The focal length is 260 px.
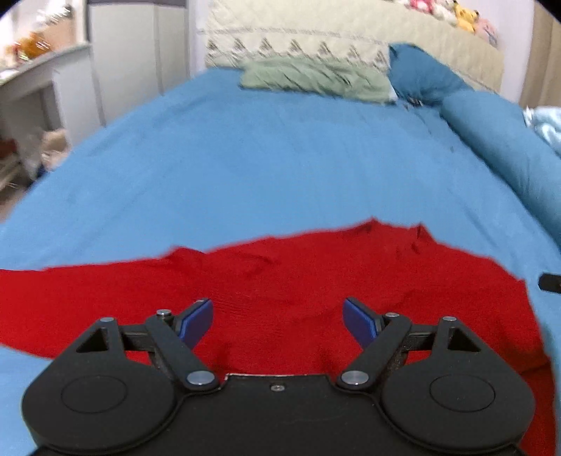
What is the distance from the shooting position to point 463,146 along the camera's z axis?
67.2cm

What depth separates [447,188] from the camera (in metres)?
0.451

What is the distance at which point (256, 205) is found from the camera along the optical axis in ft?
1.205

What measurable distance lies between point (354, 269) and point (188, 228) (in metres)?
0.212

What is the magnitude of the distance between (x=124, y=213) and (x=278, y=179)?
0.250 m

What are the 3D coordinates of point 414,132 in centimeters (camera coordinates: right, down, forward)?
(43.2, -35.7, 68.9)

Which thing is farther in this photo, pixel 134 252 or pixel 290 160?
pixel 290 160

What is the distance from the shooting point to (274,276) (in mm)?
274

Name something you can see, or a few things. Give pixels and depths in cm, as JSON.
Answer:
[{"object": "bed", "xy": [245, 158], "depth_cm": 46.7}]

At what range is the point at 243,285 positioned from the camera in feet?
0.866

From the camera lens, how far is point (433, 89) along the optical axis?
0.937 meters

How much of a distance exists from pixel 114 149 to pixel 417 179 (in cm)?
66.1

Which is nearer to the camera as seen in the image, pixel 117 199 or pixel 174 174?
pixel 117 199

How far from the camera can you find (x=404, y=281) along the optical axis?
0.905ft

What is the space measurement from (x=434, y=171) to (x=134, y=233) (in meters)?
0.600

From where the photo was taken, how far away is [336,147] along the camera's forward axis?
530mm

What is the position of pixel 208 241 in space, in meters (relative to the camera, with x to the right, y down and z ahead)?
(-0.085, -0.005, 0.311)

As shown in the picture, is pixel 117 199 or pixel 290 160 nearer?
pixel 117 199
